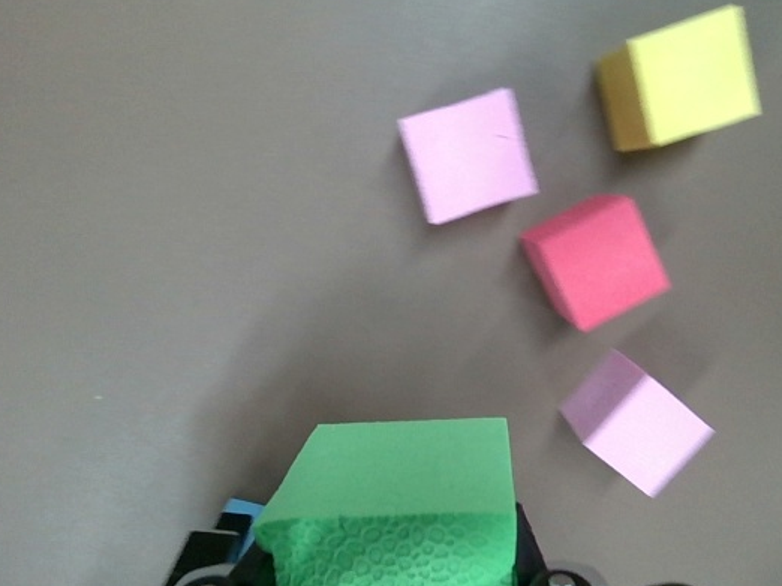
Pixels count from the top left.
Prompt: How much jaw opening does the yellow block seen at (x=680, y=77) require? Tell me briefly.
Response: Something like 2.5 inches.

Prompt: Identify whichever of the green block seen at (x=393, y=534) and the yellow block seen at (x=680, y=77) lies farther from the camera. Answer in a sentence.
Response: The more distant is the yellow block.

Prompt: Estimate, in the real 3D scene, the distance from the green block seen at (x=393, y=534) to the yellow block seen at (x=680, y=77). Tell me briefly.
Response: Estimated: 12.0 inches.

